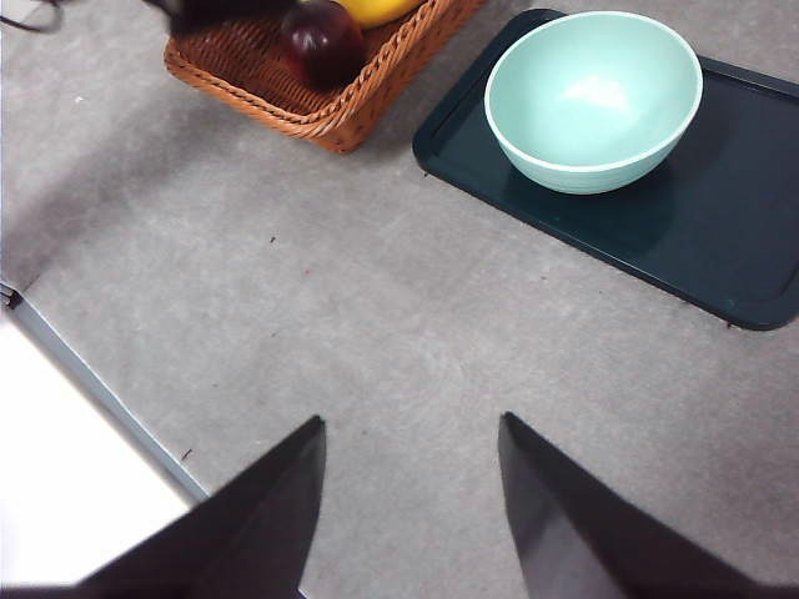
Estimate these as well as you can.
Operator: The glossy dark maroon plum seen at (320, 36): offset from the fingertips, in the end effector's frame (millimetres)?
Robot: 65 mm left; 100 mm up; 346 mm forward.
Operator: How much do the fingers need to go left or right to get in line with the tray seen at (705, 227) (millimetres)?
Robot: 174 mm right.
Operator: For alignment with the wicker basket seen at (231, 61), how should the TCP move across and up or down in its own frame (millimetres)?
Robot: 149 mm left; 85 mm up.
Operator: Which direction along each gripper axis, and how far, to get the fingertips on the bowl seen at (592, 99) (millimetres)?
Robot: 123 mm right; 59 mm up; 300 mm forward.
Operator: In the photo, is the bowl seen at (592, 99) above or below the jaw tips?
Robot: Above.
